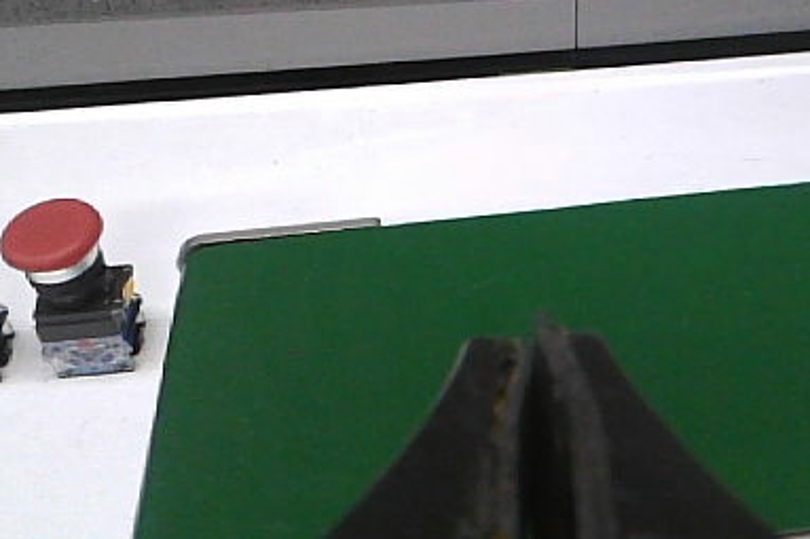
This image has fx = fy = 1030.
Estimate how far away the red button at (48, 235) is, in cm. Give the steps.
True span ≈ 3.7 cm
Endpoints: (3, 235), (100, 235)
Apparent span = 100 − 3 = 97 px
Distance = focal length × true span / apparent span = 1030 × 3.7 / 97 = 39.3 cm
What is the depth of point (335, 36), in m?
0.585
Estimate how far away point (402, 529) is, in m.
0.076
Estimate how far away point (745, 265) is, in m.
0.393
